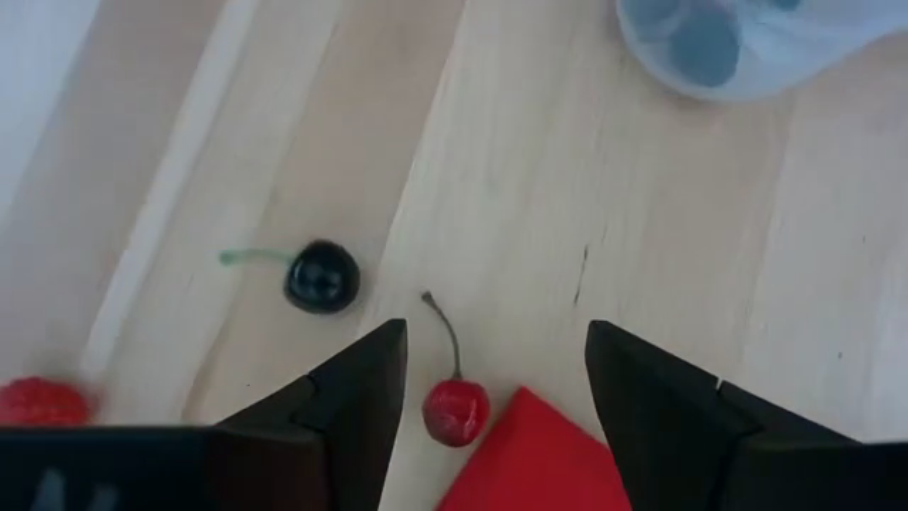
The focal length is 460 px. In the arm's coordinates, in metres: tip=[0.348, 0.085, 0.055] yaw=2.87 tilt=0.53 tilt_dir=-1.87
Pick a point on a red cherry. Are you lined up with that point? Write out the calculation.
Red cherry: at (456, 405)
Going straight down, the gripper lands at: (485, 342)
Offset right in the image ≈ -0.010 m
Offset up in the image ≈ -0.019 m
Image right, in the arm's axes = (cos(yaw), sin(yaw)) = (cos(2.87), sin(2.87)) = (-0.963, 0.268)
Image up, in the arm's axes = (-sin(yaw), cos(yaw)) = (-0.268, -0.963)
Move = offset right × image right + offset up × image up = -0.010 × (-0.963, 0.268) + (-0.019) × (-0.268, -0.963) = (0.015, 0.016) m
Target = tip + move = (0.348, 0.085) + (0.015, 0.016) = (0.363, 0.101) m
Distance to move = √(0.015² + 0.016²) = 0.022 m
Lined up (within 0.02 m)? 0.022 ≥ 0.02, so no
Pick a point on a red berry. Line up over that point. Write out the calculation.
Red berry: at (43, 402)
Going straight down, the gripper lands at: (485, 342)
Offset right in the image ≈ -0.147 m
Offset up in the image ≈ -0.019 m
Image right, in the arm's axes = (cos(yaw), sin(yaw)) = (cos(2.87), sin(2.87)) = (-0.963, 0.268)
Image up, in the arm's axes = (-sin(yaw), cos(yaw)) = (-0.268, -0.963)
Move = offset right × image right + offset up × image up = -0.147 × (-0.963, 0.268) + (-0.019) × (-0.268, -0.963) = (0.147, -0.021) m
Target = tip + move = (0.348, 0.085) + (0.147, -0.021) = (0.495, 0.064) m
Distance to move = √(0.147² + (-0.021)²) = 0.148 m
Lined up before moving (within 0.02 m)? 0.148 ≥ 0.02, so no
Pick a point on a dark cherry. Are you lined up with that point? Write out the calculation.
Dark cherry: at (322, 276)
Going straight down, the gripper lands at: (485, 342)
Offset right in the image ≈ -0.052 m
Offset up in the image ≈ 0.021 m
Image right, in the arm's axes = (cos(yaw), sin(yaw)) = (cos(2.87), sin(2.87)) = (-0.963, 0.268)
Image up, in the arm's axes = (-sin(yaw), cos(yaw)) = (-0.268, -0.963)
Move = offset right × image right + offset up × image up = -0.052 × (-0.963, 0.268) + 0.021 × (-0.268, -0.963) = (0.044, -0.034) m
Target = tip + move = (0.348, 0.085) + (0.044, -0.034) = (0.392, 0.051) m
Distance to move = √(0.044² + (-0.034)²) = 0.056 m
Lined up (within 0.02 m)? 0.056 ≥ 0.02, so no
